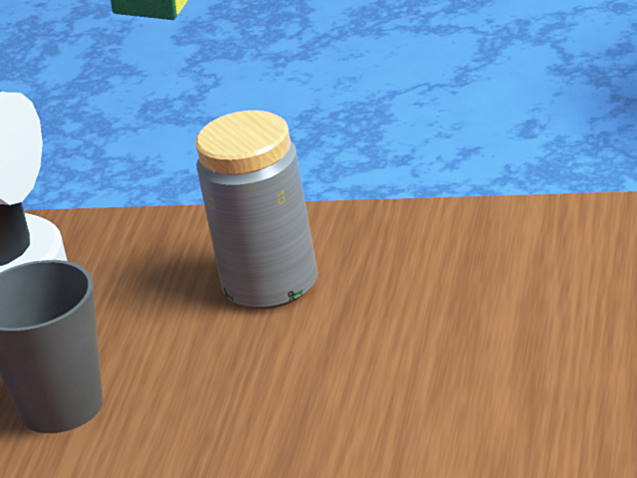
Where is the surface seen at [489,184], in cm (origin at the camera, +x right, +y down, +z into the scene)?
(22.2, -7.1, 281.2)

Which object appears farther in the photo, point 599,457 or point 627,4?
point 627,4

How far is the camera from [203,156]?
4.744ft

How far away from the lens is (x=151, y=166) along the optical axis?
298.5 centimetres

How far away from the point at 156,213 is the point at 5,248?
0.14 m

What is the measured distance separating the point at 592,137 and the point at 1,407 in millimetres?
1558

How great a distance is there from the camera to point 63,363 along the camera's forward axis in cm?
138.0

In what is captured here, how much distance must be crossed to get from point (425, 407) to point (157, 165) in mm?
1647

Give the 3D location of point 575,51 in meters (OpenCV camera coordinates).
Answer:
(0.367, -0.268, 3.082)

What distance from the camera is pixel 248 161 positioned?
143.3 centimetres

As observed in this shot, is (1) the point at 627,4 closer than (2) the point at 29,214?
No

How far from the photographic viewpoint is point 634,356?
1.39 meters

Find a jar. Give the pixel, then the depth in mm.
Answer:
(256,209), 1450 mm

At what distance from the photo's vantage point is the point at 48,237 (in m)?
1.56

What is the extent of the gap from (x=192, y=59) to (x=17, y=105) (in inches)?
69.10

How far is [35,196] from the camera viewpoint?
2.96 metres

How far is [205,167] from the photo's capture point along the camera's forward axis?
4.776 ft

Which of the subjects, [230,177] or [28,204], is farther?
[28,204]
